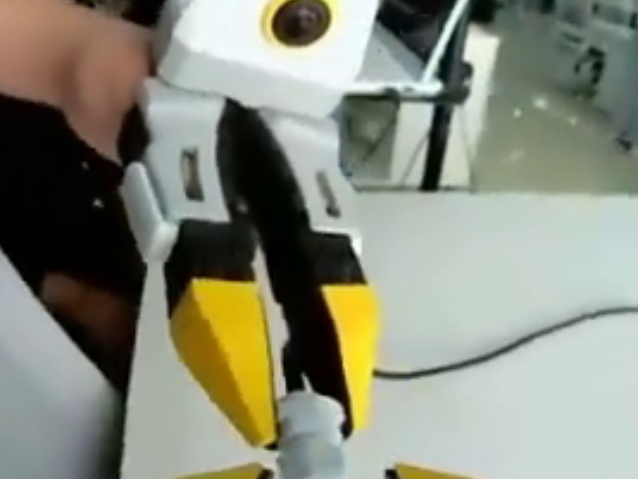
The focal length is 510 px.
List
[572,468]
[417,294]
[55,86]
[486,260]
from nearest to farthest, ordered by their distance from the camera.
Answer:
[55,86]
[572,468]
[417,294]
[486,260]

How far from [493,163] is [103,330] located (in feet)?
7.82

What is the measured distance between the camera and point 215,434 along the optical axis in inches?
13.62

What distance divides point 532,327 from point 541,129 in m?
3.02

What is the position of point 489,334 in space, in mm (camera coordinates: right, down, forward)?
(162, 91, 456)

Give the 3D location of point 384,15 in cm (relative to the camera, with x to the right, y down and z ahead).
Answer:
(11.2, -37.8, 79.0)

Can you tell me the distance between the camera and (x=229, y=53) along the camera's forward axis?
0.18 meters

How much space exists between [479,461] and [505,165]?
2.51 m

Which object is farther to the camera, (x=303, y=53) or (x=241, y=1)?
(x=303, y=53)

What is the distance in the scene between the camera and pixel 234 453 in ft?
1.09

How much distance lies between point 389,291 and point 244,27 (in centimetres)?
36.5

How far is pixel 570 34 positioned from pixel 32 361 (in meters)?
4.80

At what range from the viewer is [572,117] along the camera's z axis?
3.34 m

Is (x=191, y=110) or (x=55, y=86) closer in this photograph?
(x=191, y=110)

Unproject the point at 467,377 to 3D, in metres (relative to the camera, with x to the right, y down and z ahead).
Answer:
(0.128, 0.119, 0.409)

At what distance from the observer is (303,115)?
0.21 meters

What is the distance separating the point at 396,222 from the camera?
0.61 metres

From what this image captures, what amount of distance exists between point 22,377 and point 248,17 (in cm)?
29.2

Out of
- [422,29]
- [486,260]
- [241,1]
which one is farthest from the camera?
[422,29]

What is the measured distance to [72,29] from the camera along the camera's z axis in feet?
0.75

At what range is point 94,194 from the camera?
0.76m

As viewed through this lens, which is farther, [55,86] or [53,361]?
[53,361]

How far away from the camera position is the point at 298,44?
18.4 cm
